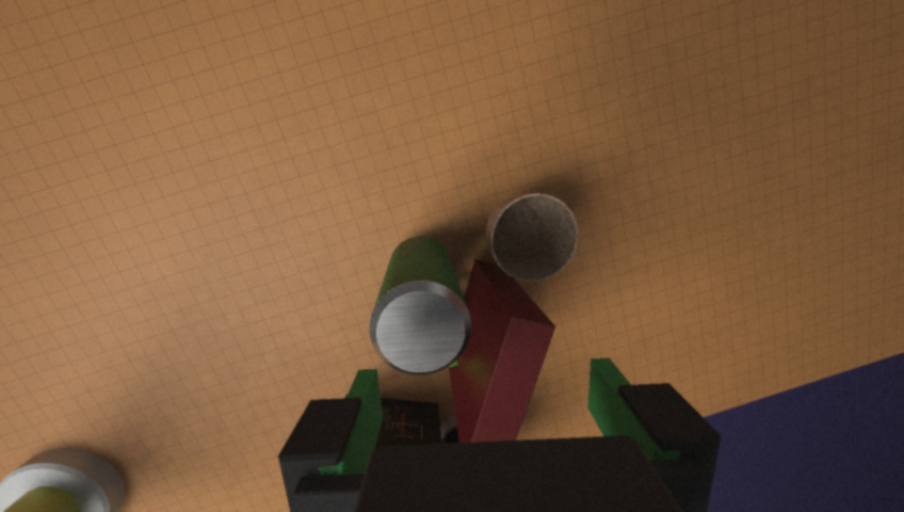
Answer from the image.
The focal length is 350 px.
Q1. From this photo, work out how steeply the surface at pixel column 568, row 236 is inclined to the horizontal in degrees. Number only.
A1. 87

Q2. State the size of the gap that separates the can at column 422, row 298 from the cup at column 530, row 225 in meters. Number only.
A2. 0.030

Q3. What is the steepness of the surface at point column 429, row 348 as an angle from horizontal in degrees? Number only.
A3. 0

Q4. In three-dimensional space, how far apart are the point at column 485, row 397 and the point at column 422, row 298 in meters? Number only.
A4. 0.071

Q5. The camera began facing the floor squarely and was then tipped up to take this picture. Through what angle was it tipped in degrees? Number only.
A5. 14

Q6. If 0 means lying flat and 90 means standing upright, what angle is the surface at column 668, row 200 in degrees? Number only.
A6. 0

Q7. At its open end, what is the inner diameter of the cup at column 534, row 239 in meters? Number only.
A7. 0.061

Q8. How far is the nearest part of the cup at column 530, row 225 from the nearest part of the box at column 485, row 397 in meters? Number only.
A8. 0.004

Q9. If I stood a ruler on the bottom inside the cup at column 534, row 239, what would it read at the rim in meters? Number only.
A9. 0.052

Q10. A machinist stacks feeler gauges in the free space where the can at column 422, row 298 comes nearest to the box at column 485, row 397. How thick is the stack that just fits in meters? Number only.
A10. 0.019

